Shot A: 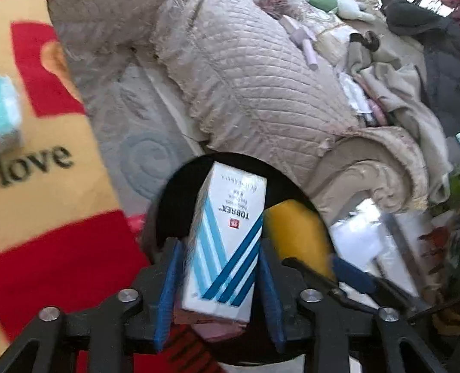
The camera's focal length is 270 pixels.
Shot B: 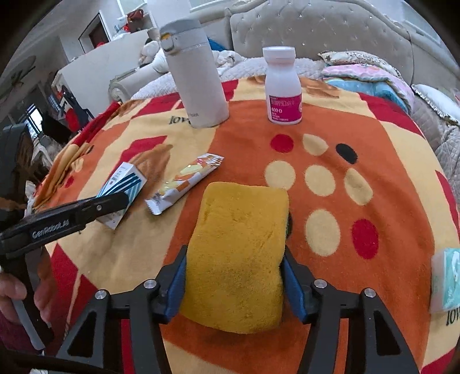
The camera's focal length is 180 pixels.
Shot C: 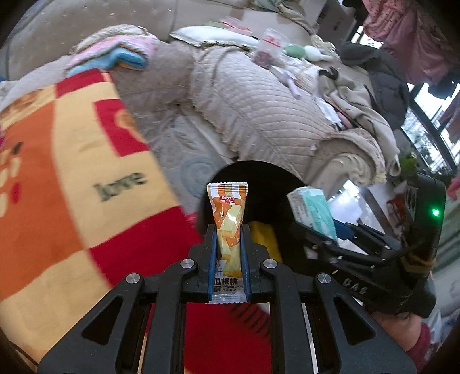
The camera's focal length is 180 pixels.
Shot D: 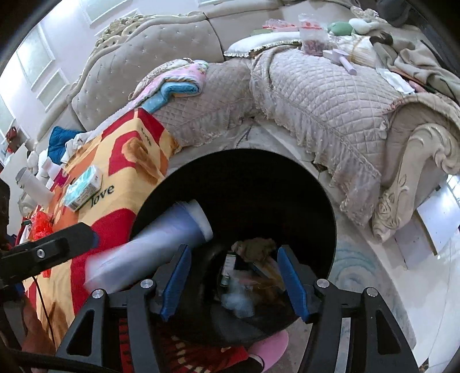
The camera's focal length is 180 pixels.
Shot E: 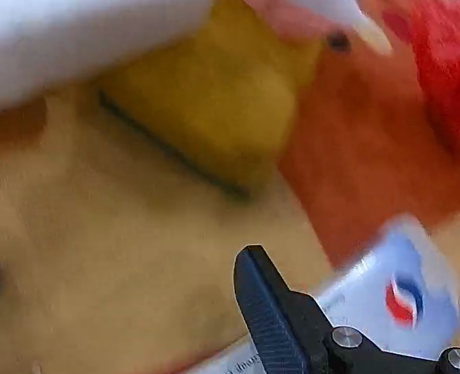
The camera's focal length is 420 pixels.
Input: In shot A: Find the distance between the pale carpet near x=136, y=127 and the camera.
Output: 836 millimetres.
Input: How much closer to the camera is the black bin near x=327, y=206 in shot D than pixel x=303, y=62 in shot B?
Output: 616 millimetres.
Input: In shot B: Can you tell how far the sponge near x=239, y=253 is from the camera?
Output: 100 millimetres.
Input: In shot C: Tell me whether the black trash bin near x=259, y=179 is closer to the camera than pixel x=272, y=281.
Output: Nope.
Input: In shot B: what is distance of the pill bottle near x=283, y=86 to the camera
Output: 176 millimetres.
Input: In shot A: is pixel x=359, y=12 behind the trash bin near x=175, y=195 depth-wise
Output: Yep.
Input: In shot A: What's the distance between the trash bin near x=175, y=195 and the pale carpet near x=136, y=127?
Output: 707 millimetres.
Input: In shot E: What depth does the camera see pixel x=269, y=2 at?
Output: 155 millimetres.
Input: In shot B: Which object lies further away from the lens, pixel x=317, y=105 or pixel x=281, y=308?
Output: Pixel x=317, y=105.
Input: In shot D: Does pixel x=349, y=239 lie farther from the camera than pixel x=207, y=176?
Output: Yep.
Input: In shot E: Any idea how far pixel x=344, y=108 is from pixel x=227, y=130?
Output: 88 millimetres.
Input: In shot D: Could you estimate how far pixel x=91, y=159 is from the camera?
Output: 338 millimetres.
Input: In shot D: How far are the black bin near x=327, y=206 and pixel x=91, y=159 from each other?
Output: 498 millimetres.
